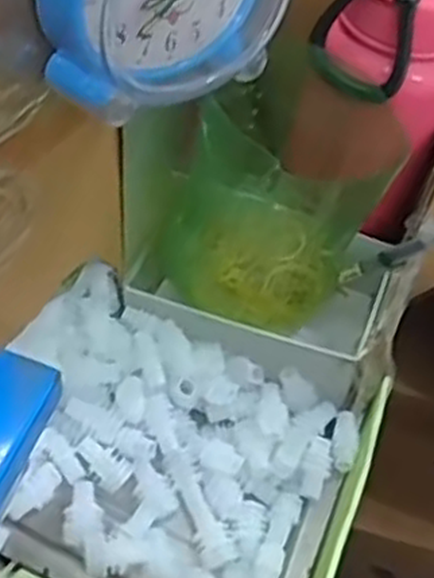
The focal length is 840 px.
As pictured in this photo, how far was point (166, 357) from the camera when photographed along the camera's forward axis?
479mm

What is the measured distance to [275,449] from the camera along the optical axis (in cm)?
47.6

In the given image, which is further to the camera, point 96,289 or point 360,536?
point 360,536

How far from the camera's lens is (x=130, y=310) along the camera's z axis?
49.6 centimetres

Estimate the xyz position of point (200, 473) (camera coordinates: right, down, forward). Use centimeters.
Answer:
(-1.0, 10.0, 46.8)

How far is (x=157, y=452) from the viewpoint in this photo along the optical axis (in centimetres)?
47.2

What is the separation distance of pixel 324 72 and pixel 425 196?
3.77 inches

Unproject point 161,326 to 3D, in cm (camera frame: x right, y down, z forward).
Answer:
(-3.2, 2.1, 48.5)

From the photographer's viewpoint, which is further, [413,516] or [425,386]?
[413,516]

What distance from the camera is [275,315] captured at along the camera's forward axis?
0.508 m

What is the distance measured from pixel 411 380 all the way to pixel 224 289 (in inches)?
13.38

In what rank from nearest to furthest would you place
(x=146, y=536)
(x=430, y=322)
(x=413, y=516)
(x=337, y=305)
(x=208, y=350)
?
(x=146, y=536) → (x=208, y=350) → (x=337, y=305) → (x=430, y=322) → (x=413, y=516)

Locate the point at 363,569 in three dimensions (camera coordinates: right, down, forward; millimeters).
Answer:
(172, 330, 1033)

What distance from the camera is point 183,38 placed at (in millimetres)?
318

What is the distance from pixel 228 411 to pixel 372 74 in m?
0.209

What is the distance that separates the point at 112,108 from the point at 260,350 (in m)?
0.223

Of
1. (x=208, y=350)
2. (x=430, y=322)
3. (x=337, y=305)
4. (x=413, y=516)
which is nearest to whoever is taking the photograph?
(x=208, y=350)

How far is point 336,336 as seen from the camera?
54.6 centimetres

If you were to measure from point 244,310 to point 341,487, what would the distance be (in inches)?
4.44

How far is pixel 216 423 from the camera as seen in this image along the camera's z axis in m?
0.487

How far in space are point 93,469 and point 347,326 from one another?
190mm

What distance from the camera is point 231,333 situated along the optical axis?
486 millimetres

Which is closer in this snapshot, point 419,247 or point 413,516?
point 419,247
